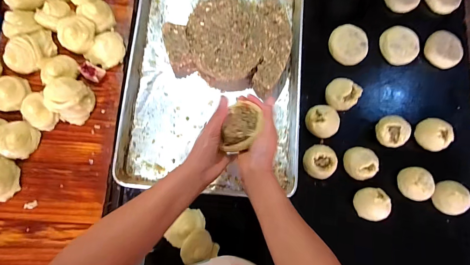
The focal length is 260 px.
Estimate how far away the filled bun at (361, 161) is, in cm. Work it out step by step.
Endpoints: (343, 163), (379, 163)
Physical size ≈ 8.6 cm
Size in the image = 379 − 343 = 36 px
Depth = focal length × physical size / size in the image = 260 × 8.6 / 36 = 62.1 cm
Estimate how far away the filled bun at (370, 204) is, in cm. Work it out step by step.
Endpoints: (353, 203), (391, 203)
Physical size ≈ 9.1 cm
Size in the image = 391 − 353 = 38 px
Depth = focal length × physical size / size in the image = 260 × 9.1 / 38 = 62.3 cm
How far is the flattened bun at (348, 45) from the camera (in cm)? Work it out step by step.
Endpoints: (348, 24), (348, 65)
Physical size ≈ 11.0 cm
Size in the image = 65 − 24 = 41 px
Depth = focal length × physical size / size in the image = 260 × 11.0 / 41 = 69.8 cm
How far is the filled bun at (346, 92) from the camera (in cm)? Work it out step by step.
Endpoints: (328, 84), (356, 103)
Physical size ≈ 8.5 cm
Size in the image = √((356 − 328)² + (103 − 84)²) = 34 px
Depth = focal length × physical size / size in the image = 260 × 8.5 / 34 = 65.0 cm
